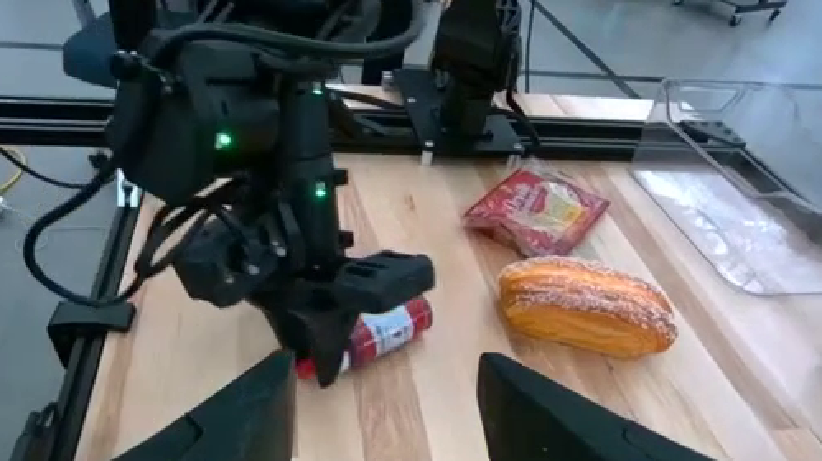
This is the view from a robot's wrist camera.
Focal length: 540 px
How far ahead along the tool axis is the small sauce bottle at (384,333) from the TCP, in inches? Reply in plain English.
Depth-wise, along the approach, the small sauce bottle at (384,333) lies in front of the fingers by 10.3 inches.
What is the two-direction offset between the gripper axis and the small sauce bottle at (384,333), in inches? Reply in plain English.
The alignment correction needed for the small sauce bottle at (384,333) in the gripper frame is 0.9 inches right and 4.6 inches down.
